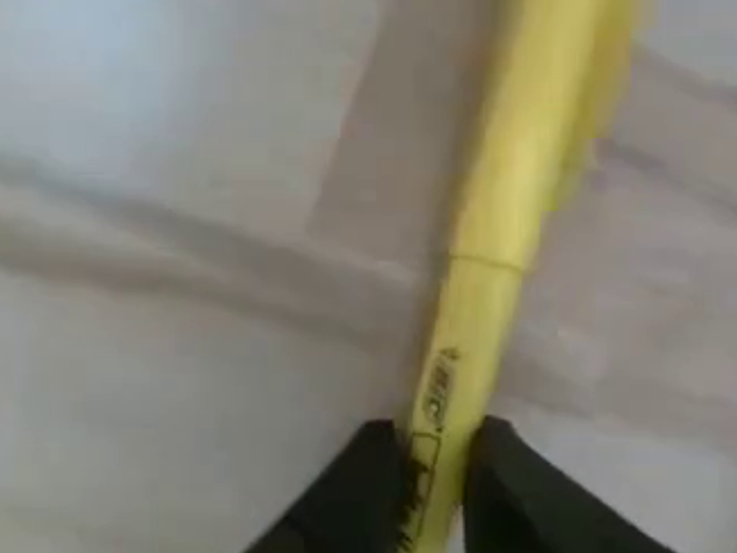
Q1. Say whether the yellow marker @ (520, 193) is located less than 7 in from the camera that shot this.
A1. Yes.

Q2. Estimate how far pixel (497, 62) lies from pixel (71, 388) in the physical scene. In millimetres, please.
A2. Best guess: 64 mm.

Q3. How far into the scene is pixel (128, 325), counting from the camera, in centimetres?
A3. Close to 8.8 cm.

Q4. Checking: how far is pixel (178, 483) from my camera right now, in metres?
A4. 0.090 m.

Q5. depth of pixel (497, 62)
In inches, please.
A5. Roughly 3.5 in.

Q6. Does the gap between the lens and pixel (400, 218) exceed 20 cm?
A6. No.

